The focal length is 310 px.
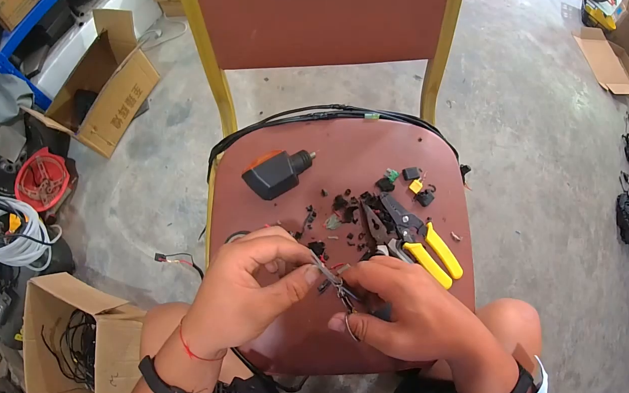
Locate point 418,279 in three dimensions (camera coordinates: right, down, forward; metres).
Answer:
(0.089, 0.071, 0.247)

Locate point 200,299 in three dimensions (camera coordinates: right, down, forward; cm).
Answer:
(-9.5, 8.6, 23.5)

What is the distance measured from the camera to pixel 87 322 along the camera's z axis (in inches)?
30.41

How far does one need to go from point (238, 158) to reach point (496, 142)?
0.906 meters

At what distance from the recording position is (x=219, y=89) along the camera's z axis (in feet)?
1.531

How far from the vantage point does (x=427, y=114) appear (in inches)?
20.47

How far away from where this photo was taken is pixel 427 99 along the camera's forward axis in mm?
502

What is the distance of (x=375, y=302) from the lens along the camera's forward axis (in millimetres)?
291

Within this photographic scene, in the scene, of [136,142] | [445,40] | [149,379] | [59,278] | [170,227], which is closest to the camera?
[149,379]

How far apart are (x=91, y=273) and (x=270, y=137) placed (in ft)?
2.876

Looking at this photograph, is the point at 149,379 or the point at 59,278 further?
the point at 59,278

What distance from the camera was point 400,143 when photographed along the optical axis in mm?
463

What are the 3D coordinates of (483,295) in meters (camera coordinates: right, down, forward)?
(0.509, 0.298, 0.798)

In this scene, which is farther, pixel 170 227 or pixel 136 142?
pixel 136 142

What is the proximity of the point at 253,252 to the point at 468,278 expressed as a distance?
1.046ft

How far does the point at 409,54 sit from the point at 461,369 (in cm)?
46.9

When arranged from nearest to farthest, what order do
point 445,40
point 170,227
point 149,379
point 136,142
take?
point 149,379 < point 445,40 < point 170,227 < point 136,142

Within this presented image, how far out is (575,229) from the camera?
83.4 centimetres

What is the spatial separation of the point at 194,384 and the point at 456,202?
16.37 inches

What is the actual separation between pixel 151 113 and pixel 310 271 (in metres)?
1.036

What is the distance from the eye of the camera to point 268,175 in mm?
393

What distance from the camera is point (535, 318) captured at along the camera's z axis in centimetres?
31.6

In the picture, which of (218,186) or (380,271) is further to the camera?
(218,186)
